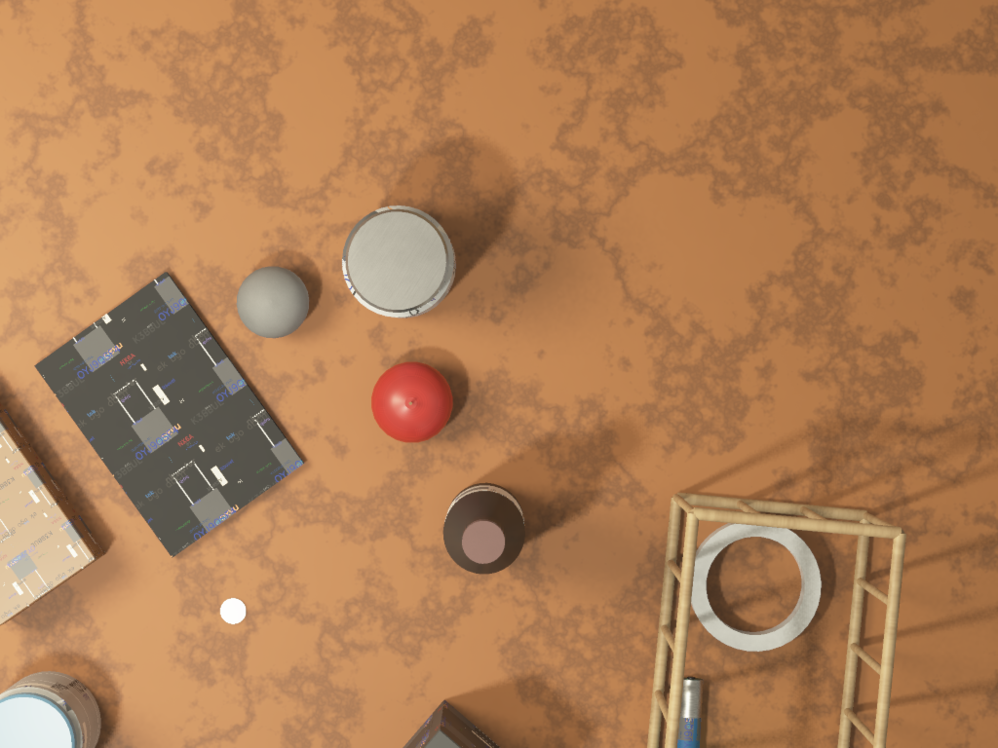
1. If I'm looking through this camera, how far away is the coin located at column 233, row 611? Tell me briefly.
7.5 ft.
2. From this vantage point, how far off is the ball located at column 272, row 302? Tell me briefly.
The ball located at column 272, row 302 sits about 7.4 ft away.
3. What is the depth value of the jar located at column 399, row 262? Tell me briefly.
It's about 7.1 ft away.
4. How much distance separates the camera from the spot at column 110, row 737? Tell me briefly.
It's about 7.6 ft away.
5. Distance of the spot at column 479, row 486 relative to the battery located at column 690, row 713? Tell me briefly.
My estimate is 0.8 ft.
